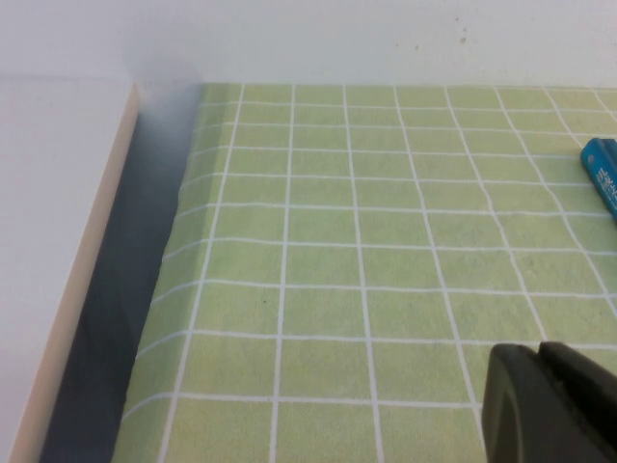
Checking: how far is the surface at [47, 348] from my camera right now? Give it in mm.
327
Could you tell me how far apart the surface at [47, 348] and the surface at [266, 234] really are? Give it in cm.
15.1
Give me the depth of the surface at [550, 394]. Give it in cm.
8.9
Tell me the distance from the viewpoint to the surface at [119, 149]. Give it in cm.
50.3
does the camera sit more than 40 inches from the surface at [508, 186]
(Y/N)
N.
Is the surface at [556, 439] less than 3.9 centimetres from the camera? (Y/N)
N.
